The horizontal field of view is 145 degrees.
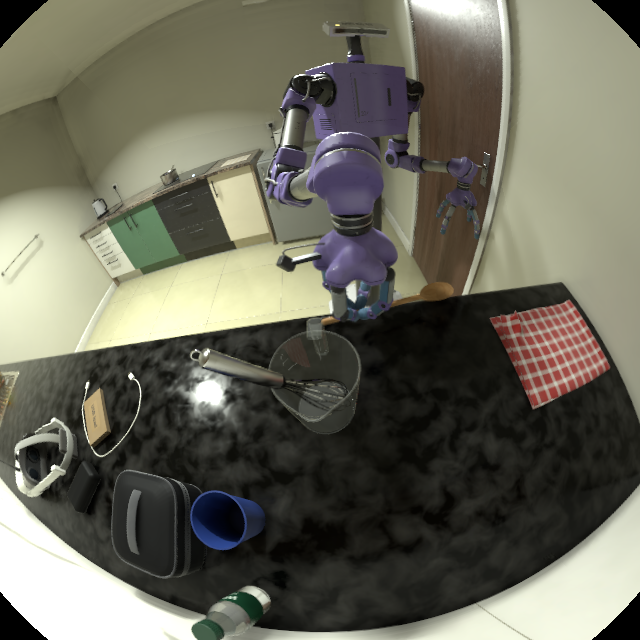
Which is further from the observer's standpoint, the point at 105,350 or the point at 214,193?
the point at 214,193

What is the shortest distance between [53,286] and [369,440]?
3025mm

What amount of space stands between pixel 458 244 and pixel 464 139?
1.852 feet

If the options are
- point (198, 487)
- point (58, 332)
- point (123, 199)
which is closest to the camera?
point (198, 487)

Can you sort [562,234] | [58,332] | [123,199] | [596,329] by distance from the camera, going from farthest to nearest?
[123,199] > [58,332] > [562,234] > [596,329]

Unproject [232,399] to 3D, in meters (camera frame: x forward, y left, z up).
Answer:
(0.458, 0.171, -0.155)

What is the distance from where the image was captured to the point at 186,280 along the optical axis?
226.5cm

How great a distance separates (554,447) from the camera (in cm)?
28.0

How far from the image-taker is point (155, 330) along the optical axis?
1.874 meters

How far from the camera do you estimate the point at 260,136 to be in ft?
6.529

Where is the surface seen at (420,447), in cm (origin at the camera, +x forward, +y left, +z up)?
(35.3, -16.3, -20.7)

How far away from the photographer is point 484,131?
66.7 cm

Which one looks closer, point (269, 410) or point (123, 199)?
point (269, 410)

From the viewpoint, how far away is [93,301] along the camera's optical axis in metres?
2.096

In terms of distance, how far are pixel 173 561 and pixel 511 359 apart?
0.687m

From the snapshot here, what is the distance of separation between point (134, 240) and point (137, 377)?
2.397m

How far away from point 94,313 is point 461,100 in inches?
142.99

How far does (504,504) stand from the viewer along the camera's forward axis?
0.253 metres

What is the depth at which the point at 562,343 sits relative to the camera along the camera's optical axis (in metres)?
0.401

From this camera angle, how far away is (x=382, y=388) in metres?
0.434

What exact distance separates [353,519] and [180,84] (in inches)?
122.08

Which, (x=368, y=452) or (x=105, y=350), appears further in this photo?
(x=105, y=350)

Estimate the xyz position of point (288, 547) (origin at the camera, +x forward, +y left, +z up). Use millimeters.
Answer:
(274, 48, -347)
